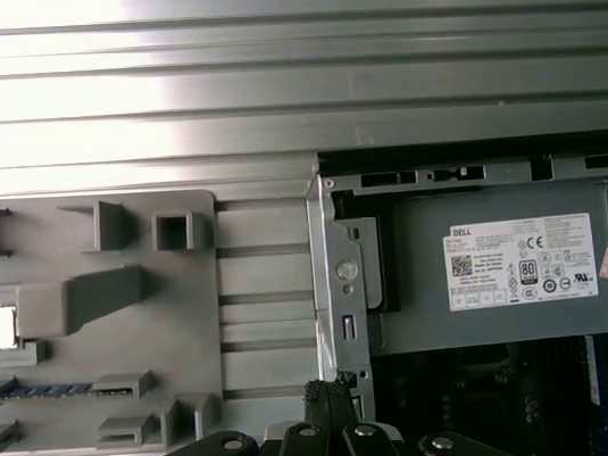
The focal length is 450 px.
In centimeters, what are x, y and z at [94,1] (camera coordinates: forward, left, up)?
(38.4, 18.2, 19.7)

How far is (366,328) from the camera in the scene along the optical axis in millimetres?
212

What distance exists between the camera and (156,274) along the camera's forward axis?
373 millimetres

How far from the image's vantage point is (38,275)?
0.370m

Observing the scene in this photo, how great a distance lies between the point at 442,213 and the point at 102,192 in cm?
28.7

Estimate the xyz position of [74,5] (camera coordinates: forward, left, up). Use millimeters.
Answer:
(383, 200, 194)

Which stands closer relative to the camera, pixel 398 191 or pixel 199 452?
pixel 199 452

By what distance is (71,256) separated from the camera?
371 mm

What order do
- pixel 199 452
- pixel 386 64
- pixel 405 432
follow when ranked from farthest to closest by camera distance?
pixel 386 64
pixel 405 432
pixel 199 452

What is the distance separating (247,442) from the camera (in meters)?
0.104

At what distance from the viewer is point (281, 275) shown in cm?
38.4

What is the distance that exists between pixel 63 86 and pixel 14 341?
21.6 centimetres

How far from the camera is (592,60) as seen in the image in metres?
0.393

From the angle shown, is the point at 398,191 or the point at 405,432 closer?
the point at 398,191

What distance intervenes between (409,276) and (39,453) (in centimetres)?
35.2

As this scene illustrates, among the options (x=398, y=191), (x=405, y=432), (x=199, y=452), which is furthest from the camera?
(x=405, y=432)

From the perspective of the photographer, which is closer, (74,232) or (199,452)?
(199,452)

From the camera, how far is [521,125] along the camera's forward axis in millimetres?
390

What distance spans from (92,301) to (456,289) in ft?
0.694

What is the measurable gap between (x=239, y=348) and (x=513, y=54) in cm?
34.9

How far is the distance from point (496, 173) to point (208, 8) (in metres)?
0.293

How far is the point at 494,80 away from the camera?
1.283 ft

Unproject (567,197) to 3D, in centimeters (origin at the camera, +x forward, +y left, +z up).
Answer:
(23.0, -13.5, 1.6)
